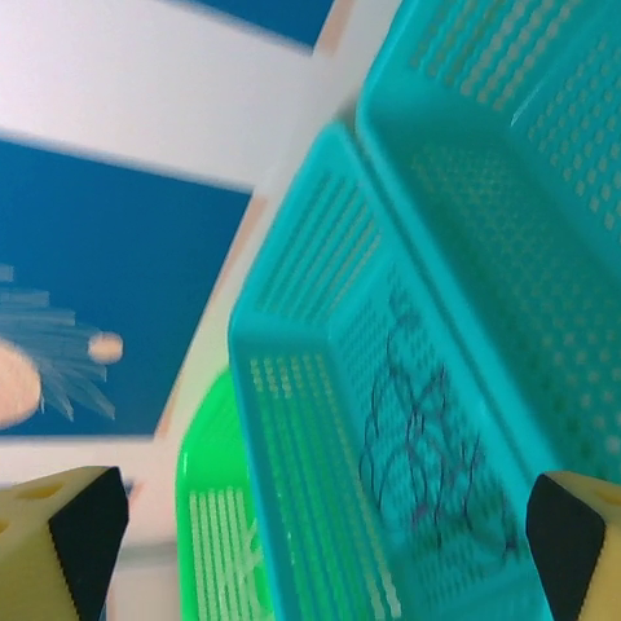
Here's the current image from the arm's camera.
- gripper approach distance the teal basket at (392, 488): 9.8 inches.
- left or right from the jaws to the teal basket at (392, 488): Right.
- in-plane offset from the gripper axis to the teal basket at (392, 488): 2.3 inches right, 10.1 inches down.
